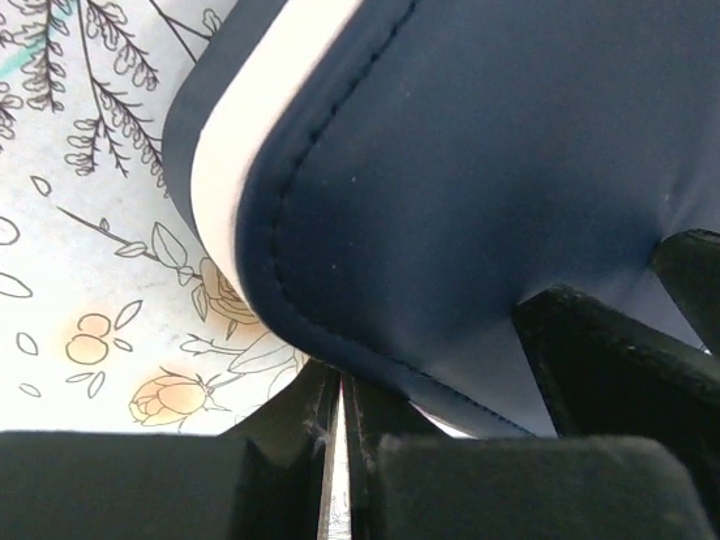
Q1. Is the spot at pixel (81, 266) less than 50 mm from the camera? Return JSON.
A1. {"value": false}

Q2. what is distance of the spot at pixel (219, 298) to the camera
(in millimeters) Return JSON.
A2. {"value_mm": 124}

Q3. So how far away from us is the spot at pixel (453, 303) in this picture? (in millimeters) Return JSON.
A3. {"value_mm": 86}

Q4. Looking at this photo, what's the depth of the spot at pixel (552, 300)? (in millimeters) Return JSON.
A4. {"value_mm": 88}

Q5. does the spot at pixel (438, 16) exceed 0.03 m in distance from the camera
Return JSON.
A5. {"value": true}

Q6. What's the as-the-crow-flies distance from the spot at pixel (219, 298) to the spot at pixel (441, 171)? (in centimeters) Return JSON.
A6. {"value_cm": 7.2}

